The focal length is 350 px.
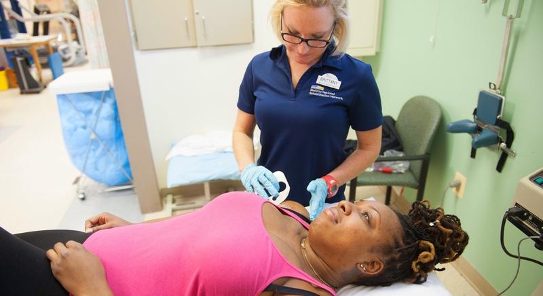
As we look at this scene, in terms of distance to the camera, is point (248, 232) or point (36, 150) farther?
point (36, 150)

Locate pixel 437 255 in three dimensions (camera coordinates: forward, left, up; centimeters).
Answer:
(108, -51, -33)

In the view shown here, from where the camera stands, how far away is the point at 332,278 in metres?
1.12

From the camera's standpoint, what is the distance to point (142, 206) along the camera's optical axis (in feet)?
8.91

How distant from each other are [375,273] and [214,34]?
207 cm

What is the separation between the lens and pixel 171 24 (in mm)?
2492

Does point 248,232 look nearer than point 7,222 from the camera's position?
Yes

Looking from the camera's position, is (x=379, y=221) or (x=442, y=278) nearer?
(x=379, y=221)

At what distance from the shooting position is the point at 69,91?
2451 millimetres

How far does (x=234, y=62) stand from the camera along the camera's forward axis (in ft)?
8.93

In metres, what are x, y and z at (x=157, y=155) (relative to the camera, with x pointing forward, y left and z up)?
(2.86, 0.94, -0.06)

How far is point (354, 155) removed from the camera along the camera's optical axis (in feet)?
4.53

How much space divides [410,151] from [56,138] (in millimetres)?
3846

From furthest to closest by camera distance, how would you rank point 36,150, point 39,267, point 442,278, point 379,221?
point 36,150 → point 442,278 → point 379,221 → point 39,267

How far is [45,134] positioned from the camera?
416 cm

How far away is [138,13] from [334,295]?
2239 millimetres

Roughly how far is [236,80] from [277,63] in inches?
59.3

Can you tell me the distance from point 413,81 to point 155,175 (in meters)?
2.02

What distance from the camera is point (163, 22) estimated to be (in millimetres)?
2475

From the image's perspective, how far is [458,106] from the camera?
2033 mm

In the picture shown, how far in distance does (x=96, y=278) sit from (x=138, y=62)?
198 cm

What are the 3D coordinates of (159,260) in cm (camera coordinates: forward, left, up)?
(99, 32, -32)

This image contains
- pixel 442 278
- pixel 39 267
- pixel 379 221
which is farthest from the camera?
pixel 442 278
